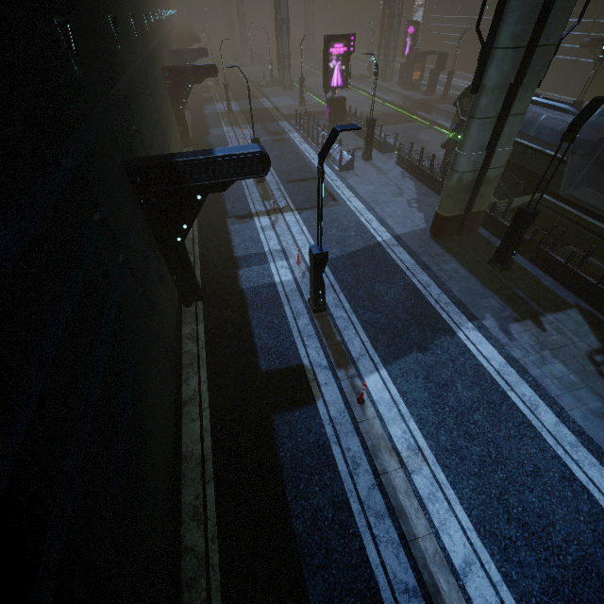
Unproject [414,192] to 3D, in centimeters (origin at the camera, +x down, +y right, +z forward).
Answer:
(-609, 630, 1686)

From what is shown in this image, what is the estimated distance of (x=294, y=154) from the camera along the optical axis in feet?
71.2

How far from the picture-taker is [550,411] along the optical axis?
782 cm

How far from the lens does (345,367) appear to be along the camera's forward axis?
349 inches

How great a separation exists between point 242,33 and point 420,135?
5400 cm

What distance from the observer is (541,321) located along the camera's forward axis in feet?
32.7

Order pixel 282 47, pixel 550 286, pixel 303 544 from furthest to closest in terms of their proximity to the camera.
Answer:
pixel 282 47 > pixel 550 286 > pixel 303 544

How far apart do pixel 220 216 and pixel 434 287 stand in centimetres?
1079

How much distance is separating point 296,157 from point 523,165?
13597 mm

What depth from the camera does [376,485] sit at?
22.1 feet

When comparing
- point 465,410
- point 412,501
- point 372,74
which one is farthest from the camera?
point 372,74

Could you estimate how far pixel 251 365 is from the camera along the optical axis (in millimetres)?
9031

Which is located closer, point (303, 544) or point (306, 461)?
point (303, 544)

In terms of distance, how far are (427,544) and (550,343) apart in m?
7.15

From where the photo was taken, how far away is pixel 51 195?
4105 mm

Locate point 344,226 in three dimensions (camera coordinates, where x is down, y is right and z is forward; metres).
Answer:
(-3.60, 2.06, 14.49)

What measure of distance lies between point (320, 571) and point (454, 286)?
9596 mm

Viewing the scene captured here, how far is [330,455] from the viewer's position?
7184 millimetres

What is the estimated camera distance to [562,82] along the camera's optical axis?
32094 millimetres

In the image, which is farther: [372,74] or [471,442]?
[372,74]

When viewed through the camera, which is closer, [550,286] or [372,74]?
[550,286]

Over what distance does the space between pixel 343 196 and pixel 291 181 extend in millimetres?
3661

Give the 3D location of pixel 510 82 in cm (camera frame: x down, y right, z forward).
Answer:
(-695, 659, 956)
